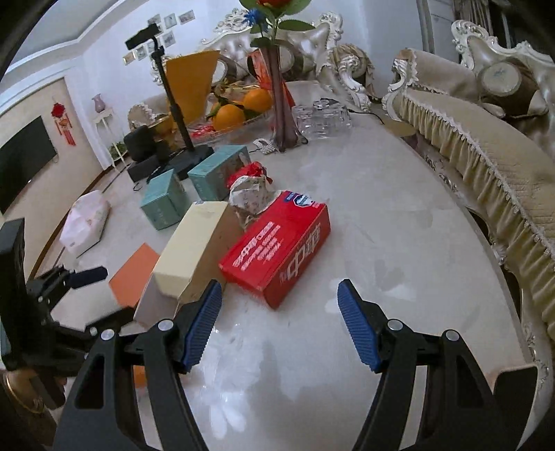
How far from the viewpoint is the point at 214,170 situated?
26.9 cm

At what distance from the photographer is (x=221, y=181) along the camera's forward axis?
0.922 feet

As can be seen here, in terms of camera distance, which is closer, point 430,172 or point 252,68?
point 430,172

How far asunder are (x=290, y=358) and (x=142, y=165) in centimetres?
51.9

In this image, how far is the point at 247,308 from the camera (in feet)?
0.561

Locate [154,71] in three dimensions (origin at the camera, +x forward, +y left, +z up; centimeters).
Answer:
(129.1, 115.8, 143.7)

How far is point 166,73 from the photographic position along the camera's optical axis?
42.0 centimetres

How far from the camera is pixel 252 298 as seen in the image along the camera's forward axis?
178 millimetres

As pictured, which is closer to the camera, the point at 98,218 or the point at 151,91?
the point at 98,218

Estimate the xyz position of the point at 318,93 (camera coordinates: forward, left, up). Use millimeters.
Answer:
(733, -151, 545)

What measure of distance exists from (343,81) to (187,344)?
1.327m

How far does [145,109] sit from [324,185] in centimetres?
152.0

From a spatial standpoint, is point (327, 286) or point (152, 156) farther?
point (152, 156)

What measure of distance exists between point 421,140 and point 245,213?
0.957m

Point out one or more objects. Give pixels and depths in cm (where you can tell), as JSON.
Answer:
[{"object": "red box", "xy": [278, 248], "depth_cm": 16.5}, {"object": "sofa", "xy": [486, 167]}]

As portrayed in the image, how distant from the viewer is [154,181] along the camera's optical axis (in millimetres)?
296

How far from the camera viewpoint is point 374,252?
0.186m

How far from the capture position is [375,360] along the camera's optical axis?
6.0 cm
